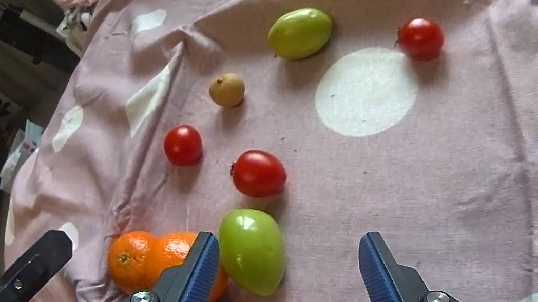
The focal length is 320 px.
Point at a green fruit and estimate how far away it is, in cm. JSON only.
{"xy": [251, 251], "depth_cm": 14.2}
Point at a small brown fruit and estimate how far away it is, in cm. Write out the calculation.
Position in the image: (228, 90)
Edges: (208, 90), (245, 90)
Size in the image = 245 − 208 = 37 px
True size ≈ 2.7 cm
Depth = focal length × true size ÷ size in the image = 320 × 2.7 ÷ 37 = 23.4 cm
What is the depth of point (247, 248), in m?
0.143
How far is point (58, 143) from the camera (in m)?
0.338
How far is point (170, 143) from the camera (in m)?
0.214
